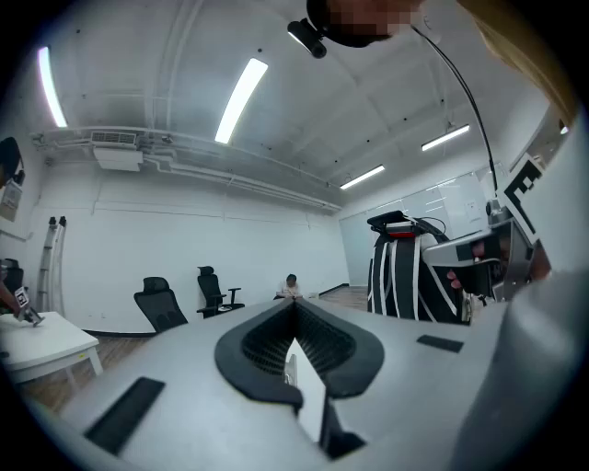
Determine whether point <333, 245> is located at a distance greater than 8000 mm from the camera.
No.
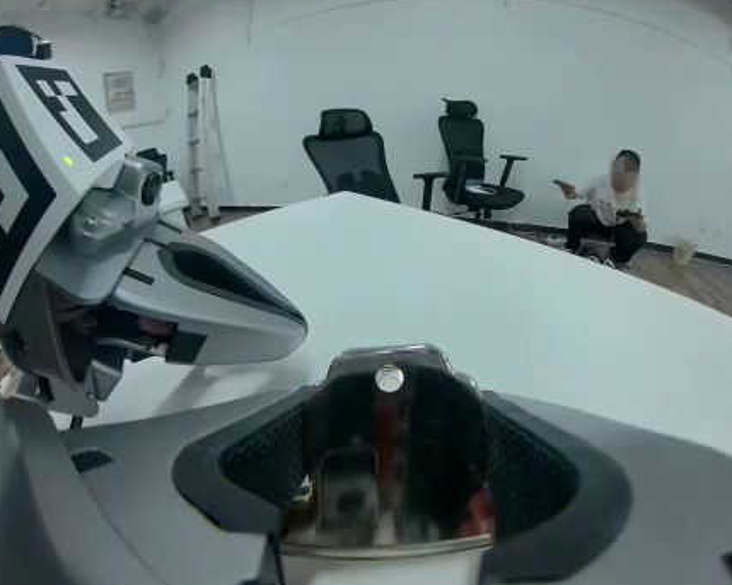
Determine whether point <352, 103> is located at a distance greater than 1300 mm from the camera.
Yes.
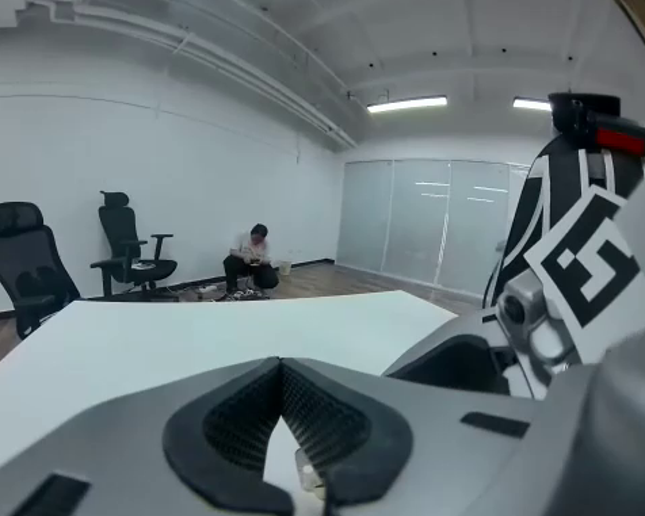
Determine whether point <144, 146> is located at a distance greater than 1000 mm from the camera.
Yes.
